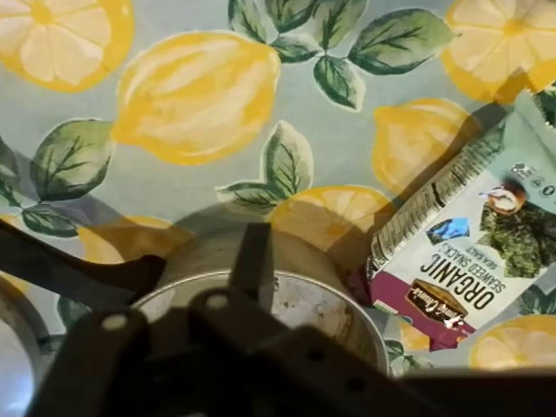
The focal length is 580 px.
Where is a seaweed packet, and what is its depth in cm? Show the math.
Pixel: (491, 223)
Edges: (432, 178), (531, 283)
Size in the image = √((531 - 432)² + (283 - 178)²) = 144 px
Physical size ≈ 8.4 cm
Distance = focal length · physical size / size in the image = 580 · 8.4 / 144 = 33.8 cm
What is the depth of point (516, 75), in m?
0.309
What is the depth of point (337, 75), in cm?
29.8
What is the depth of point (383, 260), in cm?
31.4
